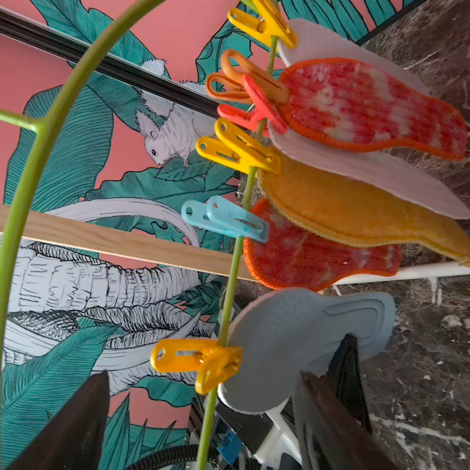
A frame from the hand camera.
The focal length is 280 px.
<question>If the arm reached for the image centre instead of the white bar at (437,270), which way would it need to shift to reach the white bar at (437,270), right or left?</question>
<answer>Right</answer>
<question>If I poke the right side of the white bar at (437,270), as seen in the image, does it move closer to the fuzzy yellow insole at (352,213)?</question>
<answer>Yes</answer>
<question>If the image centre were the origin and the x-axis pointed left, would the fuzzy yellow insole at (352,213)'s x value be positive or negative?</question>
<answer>Negative</answer>
